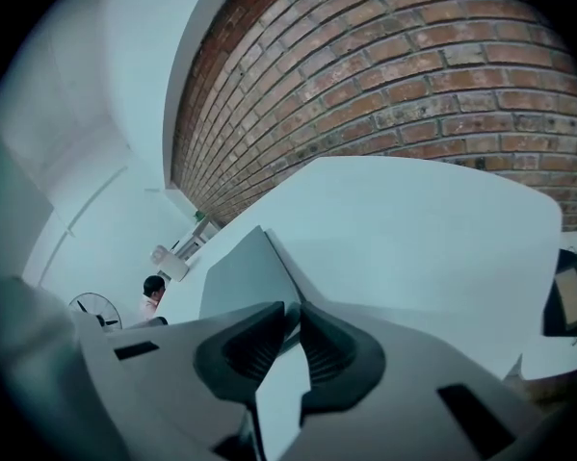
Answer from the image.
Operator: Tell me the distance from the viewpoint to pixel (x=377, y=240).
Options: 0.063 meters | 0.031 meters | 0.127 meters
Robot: 0.127 meters
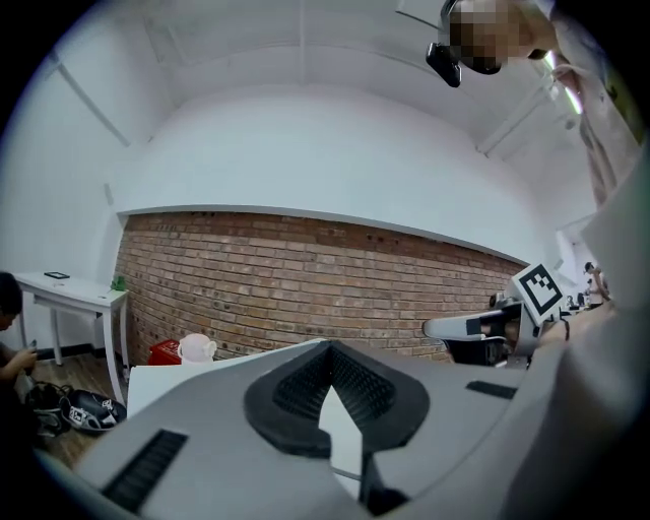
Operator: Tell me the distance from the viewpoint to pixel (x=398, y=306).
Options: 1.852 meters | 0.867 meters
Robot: 0.867 meters
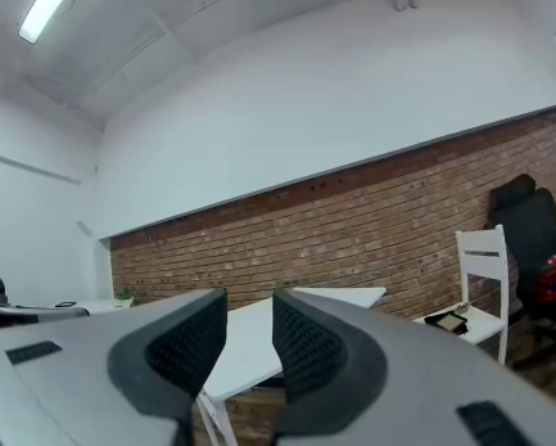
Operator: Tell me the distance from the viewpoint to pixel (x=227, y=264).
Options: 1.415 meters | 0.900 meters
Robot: 1.415 meters
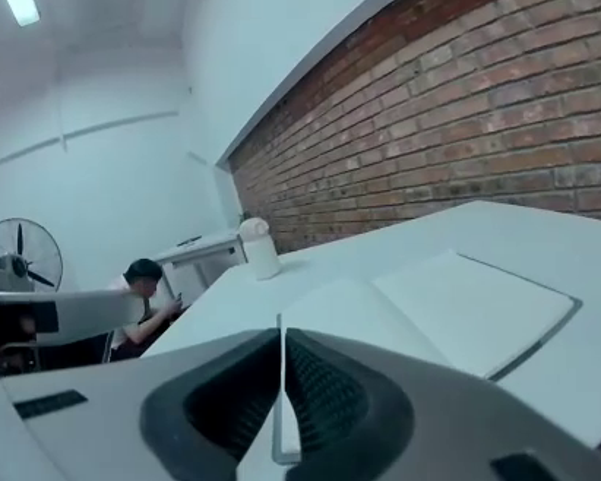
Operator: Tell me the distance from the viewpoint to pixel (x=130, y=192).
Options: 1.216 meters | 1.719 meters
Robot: 1.719 meters
